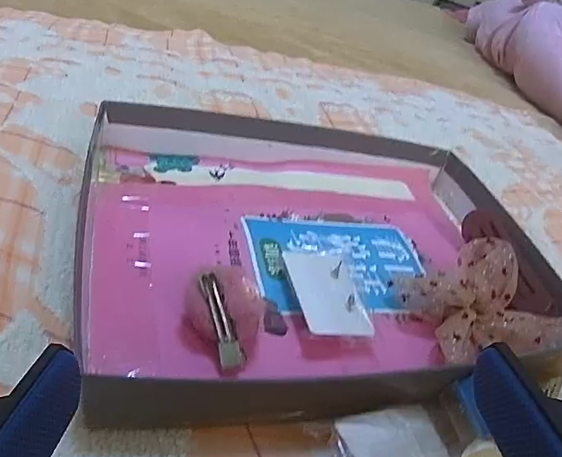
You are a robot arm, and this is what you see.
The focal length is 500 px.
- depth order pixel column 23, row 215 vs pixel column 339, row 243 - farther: Pixel column 339, row 243.
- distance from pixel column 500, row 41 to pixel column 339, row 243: 0.95m.
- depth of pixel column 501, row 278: 0.29m.
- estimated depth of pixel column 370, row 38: 0.93m.
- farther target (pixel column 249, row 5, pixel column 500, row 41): Pixel column 500, row 41.
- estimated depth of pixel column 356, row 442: 0.18m.
